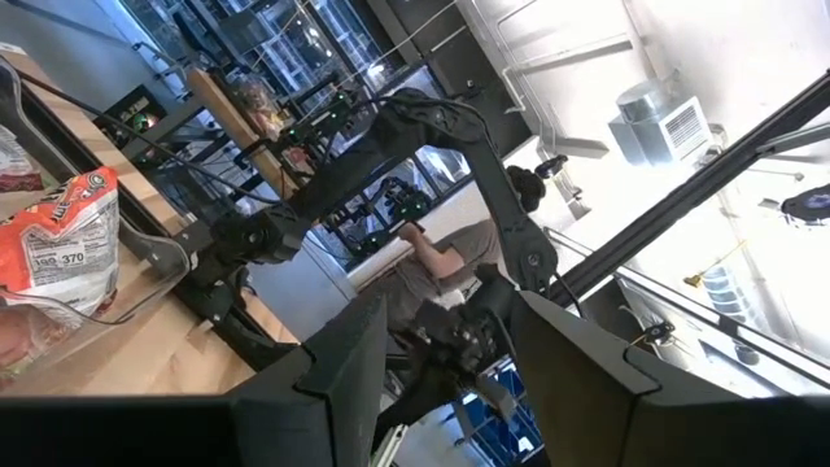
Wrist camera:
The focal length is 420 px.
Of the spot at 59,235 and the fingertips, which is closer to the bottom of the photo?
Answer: The fingertips are nearer the bottom of the photo than the spot at 59,235.
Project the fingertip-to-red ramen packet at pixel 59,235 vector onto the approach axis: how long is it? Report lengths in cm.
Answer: The red ramen packet at pixel 59,235: 16.1cm.
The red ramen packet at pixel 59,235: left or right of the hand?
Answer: From what I can see, left.
